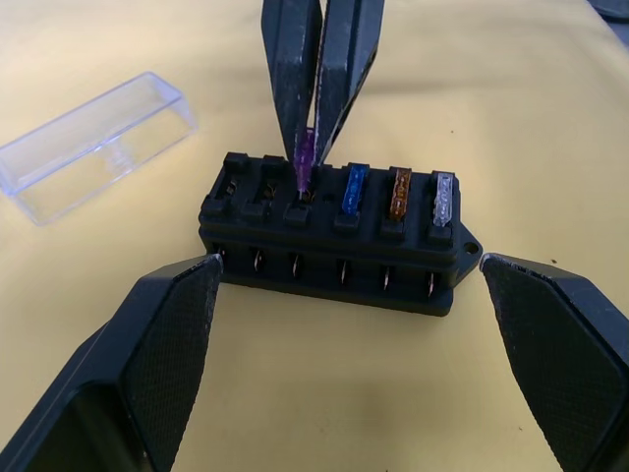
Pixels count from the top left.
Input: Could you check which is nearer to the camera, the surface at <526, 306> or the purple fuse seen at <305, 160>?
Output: the surface at <526, 306>
